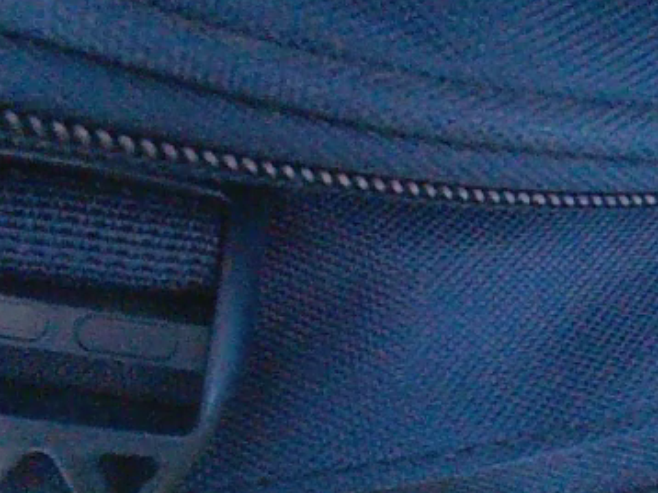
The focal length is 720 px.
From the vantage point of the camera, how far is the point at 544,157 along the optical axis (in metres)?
0.07

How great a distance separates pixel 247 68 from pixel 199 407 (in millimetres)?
29

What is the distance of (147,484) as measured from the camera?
62 millimetres

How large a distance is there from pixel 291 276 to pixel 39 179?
25 millimetres

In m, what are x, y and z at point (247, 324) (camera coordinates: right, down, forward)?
(-0.008, 0.007, 0.066)

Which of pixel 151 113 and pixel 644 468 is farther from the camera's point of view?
pixel 644 468

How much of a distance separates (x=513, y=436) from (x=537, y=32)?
0.128ft

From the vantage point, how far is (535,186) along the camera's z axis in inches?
2.74

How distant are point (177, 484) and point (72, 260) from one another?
0.02 metres

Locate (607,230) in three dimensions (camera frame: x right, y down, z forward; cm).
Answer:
(3.0, -0.2, 7.9)

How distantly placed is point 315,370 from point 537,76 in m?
0.04

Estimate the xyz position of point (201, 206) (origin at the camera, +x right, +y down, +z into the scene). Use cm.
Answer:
(-1.2, -0.3, 6.7)

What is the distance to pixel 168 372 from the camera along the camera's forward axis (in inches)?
2.52

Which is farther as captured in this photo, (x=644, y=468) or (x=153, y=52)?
(x=644, y=468)

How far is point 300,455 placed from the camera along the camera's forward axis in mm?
71

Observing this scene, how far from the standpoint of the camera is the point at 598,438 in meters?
0.07

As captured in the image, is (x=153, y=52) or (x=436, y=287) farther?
(x=436, y=287)

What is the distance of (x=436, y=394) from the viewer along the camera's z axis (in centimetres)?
7.4

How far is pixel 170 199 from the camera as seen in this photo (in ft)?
0.22

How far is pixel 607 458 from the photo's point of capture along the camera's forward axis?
0.249ft

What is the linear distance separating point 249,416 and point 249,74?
0.03 metres
